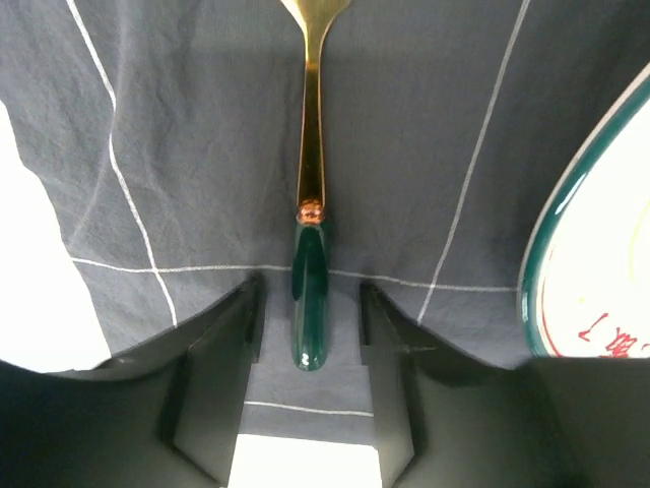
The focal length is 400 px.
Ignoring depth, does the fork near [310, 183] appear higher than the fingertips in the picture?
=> Yes.
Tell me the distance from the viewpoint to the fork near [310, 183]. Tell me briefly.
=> The fork near [310, 183] has a depth from the camera of 4.4 inches.
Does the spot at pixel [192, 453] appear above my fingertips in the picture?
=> No.
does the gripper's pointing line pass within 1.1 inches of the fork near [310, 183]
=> No.
